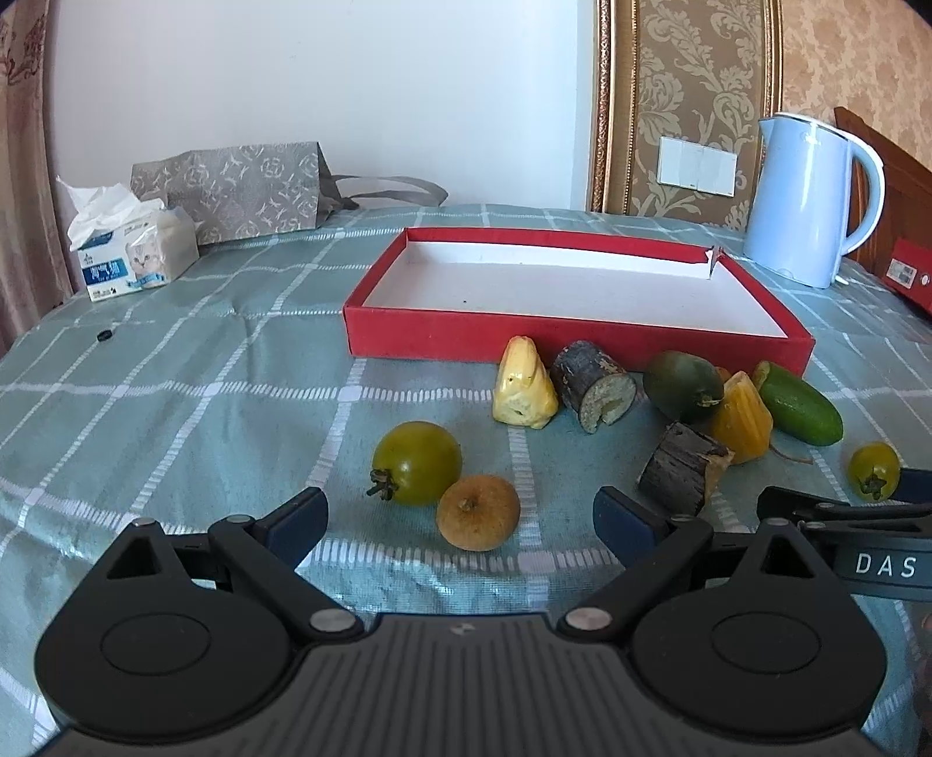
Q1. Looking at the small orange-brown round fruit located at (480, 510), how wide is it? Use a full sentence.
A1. For the small orange-brown round fruit located at (480, 510), the width is 2.9 centimetres.

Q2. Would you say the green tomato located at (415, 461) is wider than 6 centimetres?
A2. No

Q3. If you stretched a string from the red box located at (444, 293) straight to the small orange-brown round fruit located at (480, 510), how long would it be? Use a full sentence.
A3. The distance of the red box located at (444, 293) from the small orange-brown round fruit located at (480, 510) is about 23.1 centimetres.

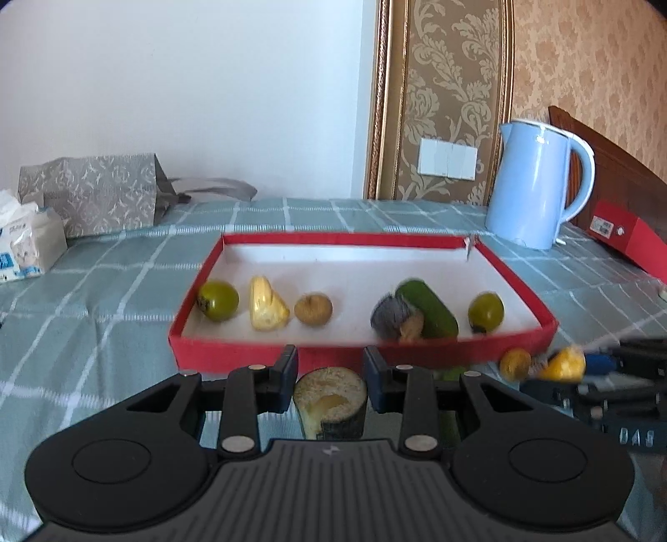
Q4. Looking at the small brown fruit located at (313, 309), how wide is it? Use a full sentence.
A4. For the small brown fruit located at (313, 309), the width is 3.0 centimetres.

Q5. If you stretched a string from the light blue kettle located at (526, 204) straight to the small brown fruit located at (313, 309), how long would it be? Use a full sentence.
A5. The distance of the light blue kettle located at (526, 204) from the small brown fruit located at (313, 309) is about 45.8 centimetres.

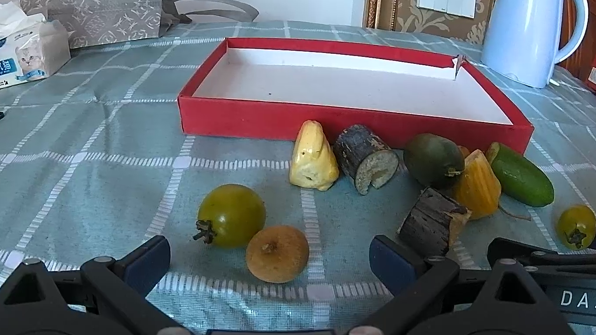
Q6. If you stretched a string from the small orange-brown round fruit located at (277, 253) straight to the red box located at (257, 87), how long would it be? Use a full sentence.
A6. The distance of the small orange-brown round fruit located at (277, 253) from the red box located at (257, 87) is about 22.8 centimetres.

